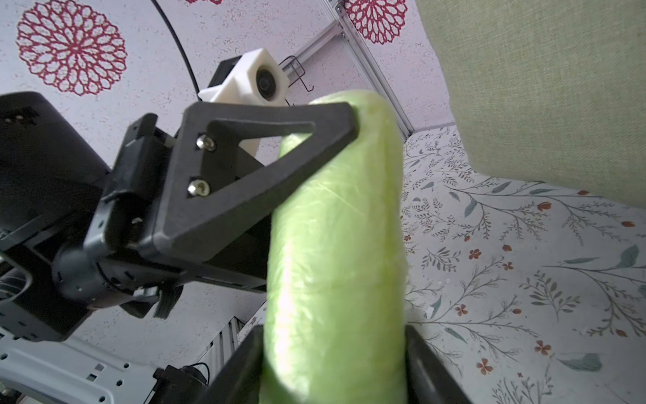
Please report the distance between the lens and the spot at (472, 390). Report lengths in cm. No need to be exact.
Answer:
26 cm
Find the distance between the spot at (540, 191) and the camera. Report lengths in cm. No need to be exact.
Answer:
36 cm
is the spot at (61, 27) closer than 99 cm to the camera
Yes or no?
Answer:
yes
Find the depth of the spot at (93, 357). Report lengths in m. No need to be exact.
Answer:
0.33 m
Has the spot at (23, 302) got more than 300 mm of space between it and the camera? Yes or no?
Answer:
no
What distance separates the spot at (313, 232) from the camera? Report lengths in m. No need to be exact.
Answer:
0.09 m
